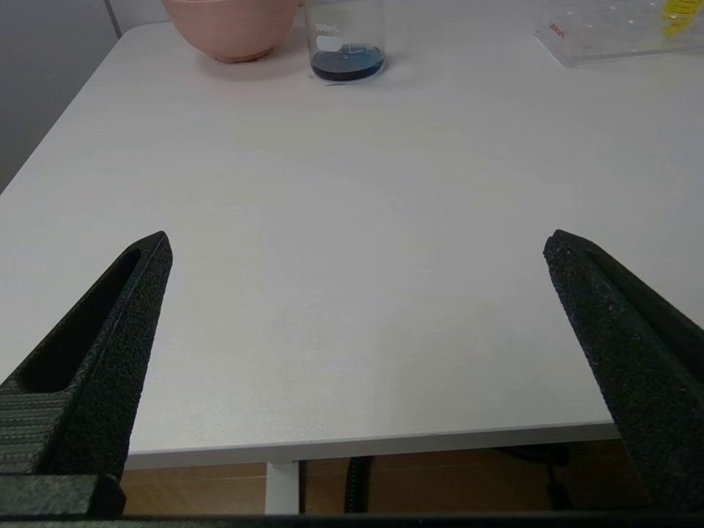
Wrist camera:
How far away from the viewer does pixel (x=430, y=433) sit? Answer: 21.3cm
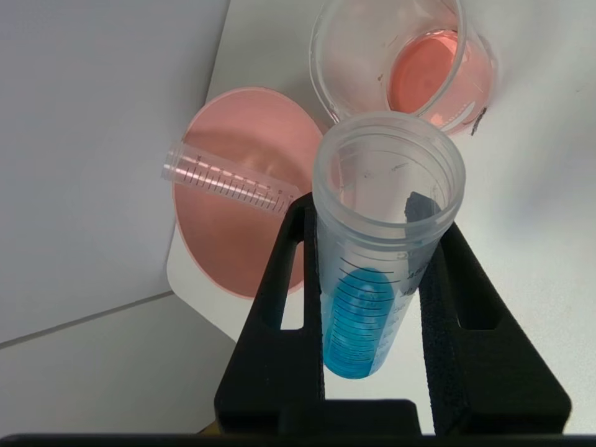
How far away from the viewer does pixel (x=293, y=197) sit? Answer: 31.9cm
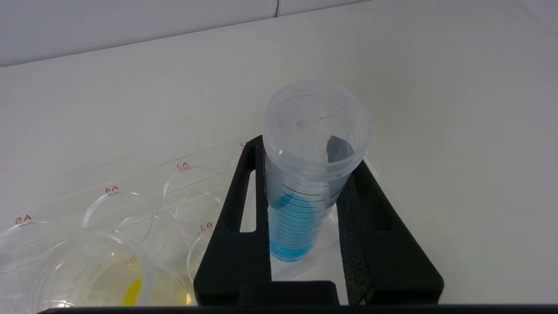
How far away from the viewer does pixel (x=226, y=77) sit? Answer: 28.9cm
